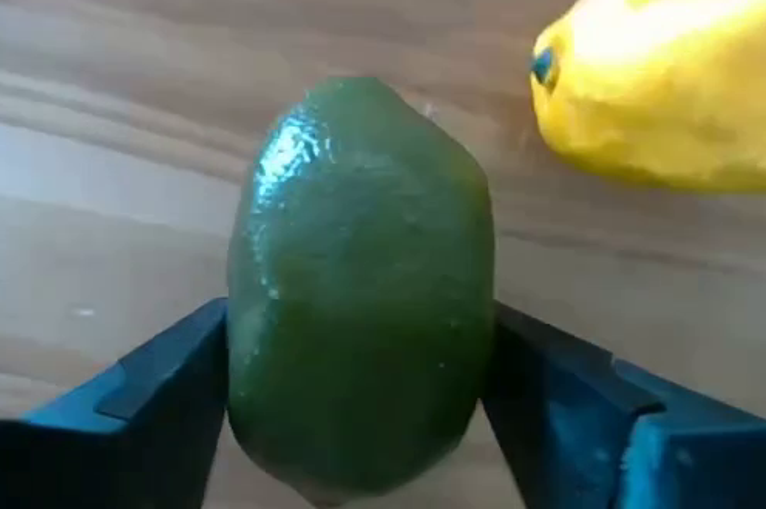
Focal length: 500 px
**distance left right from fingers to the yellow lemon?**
46 millimetres to the right.

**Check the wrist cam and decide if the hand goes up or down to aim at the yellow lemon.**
Up.

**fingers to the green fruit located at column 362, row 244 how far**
41 millimetres.

